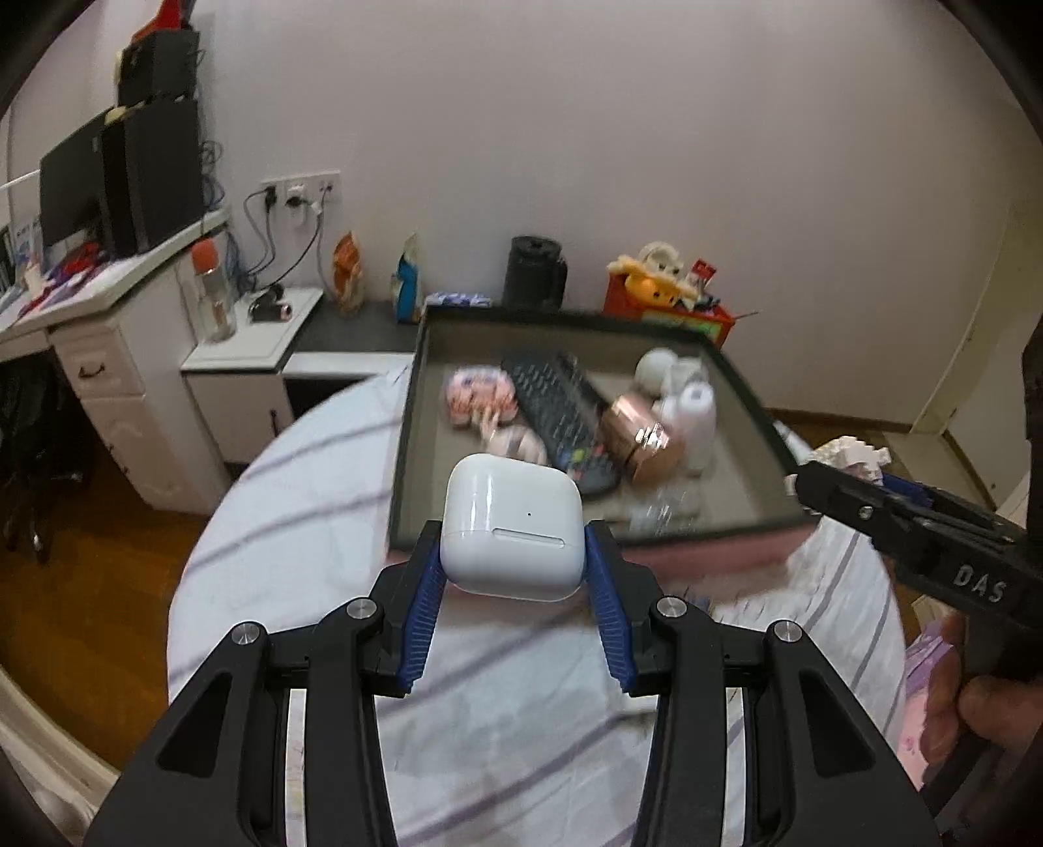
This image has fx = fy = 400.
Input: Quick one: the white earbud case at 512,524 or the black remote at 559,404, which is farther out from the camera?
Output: The black remote
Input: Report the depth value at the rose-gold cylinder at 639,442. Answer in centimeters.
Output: 26.3cm
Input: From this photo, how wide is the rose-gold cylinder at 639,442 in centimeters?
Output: 4.0cm
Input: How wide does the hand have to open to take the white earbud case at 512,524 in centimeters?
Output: 4.1cm
